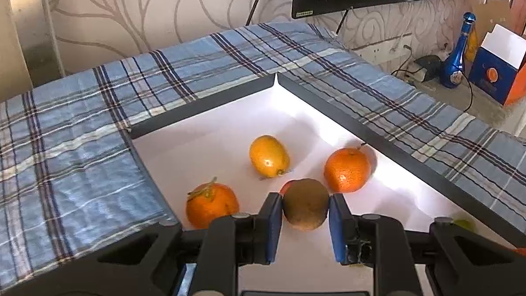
- farther object (the yellow fruit | the brown kiwi): yellow fruit
- depth of the orange box (millimeters): 1105
- the blue plaid cloth camera range (millimeters): 290
- the yellow fruit real width (millimeters): 31
- front-most of the white tray, the blue bottle: white tray
